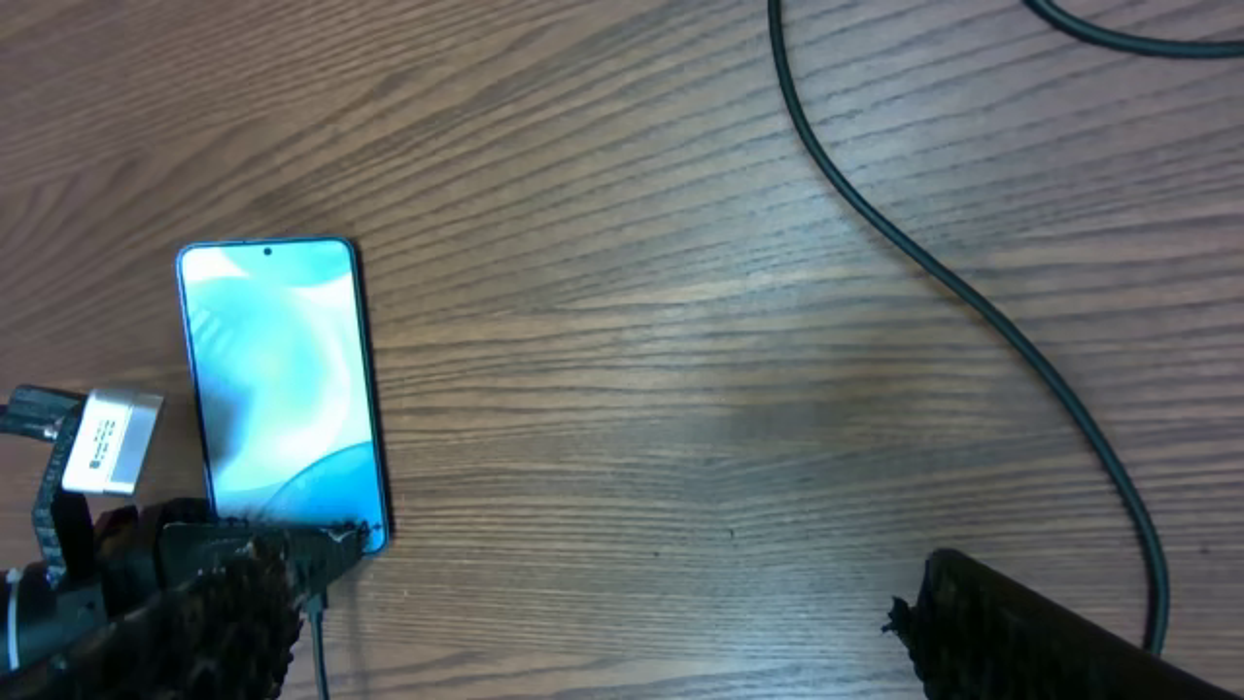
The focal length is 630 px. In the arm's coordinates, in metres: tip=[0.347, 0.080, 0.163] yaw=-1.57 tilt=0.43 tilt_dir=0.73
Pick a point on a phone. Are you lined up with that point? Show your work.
Phone: pixel (275, 317)
Where the gripper would land: (742, 388)
Error right in the image: about -0.231 m
Error up in the image: about 0.023 m
Image right, in the arm's axes = (cos(yaw), sin(yaw)) = (cos(-1.57), sin(-1.57)) = (0.001, -1.000)
Image up, in the arm's axes = (-sin(yaw), cos(yaw)) = (1.000, 0.001)
Move = error right * image right + error up * image up = -0.231 * (0.001, -1.000) + 0.023 * (1.000, 0.001) = (0.023, 0.231) m
New position = tip + move = (0.347, 0.080) + (0.023, 0.231) = (0.370, 0.311) m
Distance to move = sqrt(0.023^2 + 0.231^2) = 0.232 m
Lined up (within 0.02 m)? 0.232 >= 0.02, so no
